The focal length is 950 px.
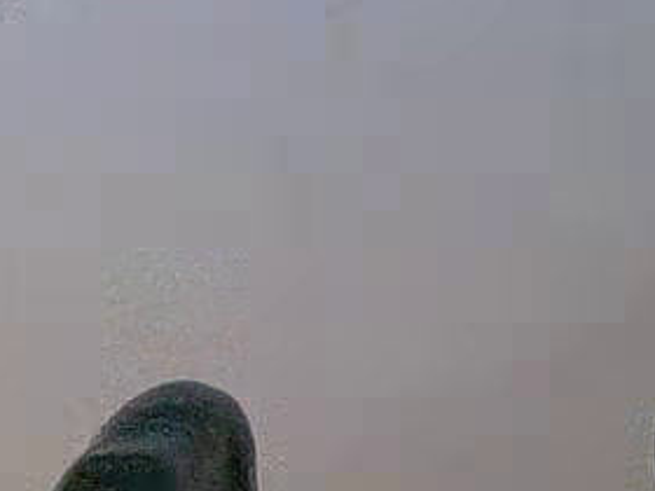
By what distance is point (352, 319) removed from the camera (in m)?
0.282

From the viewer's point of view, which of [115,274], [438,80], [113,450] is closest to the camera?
[113,450]

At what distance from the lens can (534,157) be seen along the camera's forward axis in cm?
24.7

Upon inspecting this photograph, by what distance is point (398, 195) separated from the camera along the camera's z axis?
0.256 metres

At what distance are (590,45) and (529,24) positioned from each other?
0.016 meters

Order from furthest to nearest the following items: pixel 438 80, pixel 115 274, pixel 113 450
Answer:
pixel 115 274, pixel 438 80, pixel 113 450

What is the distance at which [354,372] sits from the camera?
293 mm

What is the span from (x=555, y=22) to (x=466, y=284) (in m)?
0.079

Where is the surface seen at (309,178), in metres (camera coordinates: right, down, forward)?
(-0.004, -0.017, 0.256)

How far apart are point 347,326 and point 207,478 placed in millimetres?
202

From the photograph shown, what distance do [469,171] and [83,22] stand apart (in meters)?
0.102

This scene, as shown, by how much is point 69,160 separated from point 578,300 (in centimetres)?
14.7

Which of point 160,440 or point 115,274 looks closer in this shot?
point 160,440

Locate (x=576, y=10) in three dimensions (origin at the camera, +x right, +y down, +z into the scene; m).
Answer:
(0.059, -0.055, 0.224)

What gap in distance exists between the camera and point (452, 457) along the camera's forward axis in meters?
0.311

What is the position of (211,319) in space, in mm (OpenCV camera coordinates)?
(-34, 23, 285)

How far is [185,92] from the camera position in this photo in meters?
0.244

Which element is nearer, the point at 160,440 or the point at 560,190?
the point at 160,440

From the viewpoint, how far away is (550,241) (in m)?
0.261

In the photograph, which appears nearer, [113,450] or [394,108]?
[113,450]

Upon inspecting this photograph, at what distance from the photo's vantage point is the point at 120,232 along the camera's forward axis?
270 millimetres

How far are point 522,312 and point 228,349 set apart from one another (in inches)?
3.56

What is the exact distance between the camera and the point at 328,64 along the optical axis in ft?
0.778
